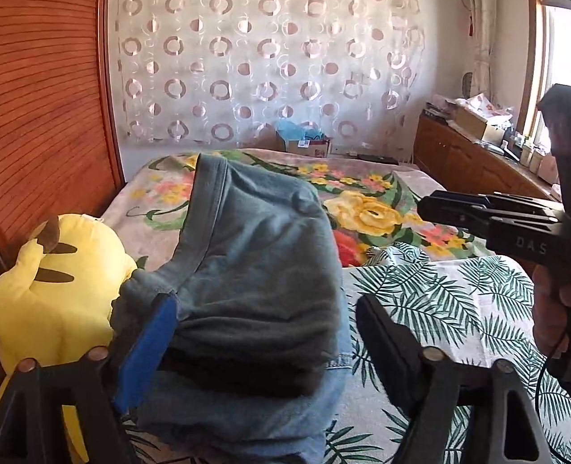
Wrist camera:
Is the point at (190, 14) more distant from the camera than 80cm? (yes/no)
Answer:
Yes.
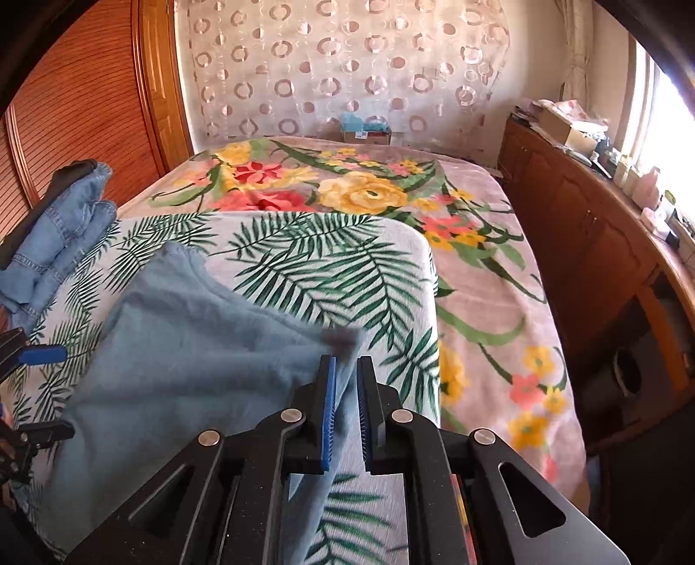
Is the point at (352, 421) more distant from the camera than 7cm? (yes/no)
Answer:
Yes.
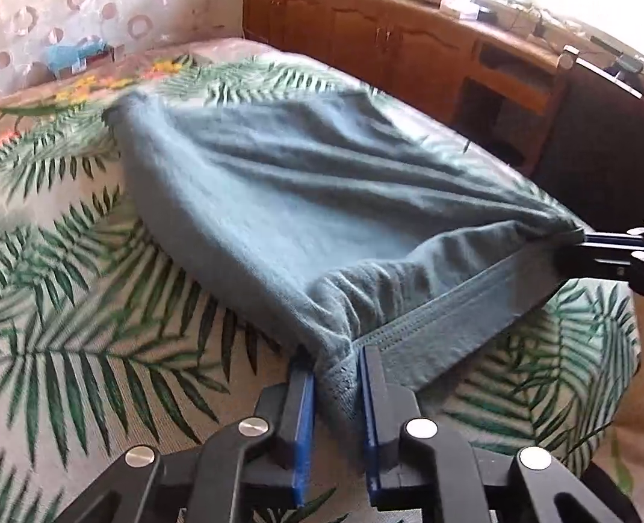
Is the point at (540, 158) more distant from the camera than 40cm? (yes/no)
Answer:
Yes.
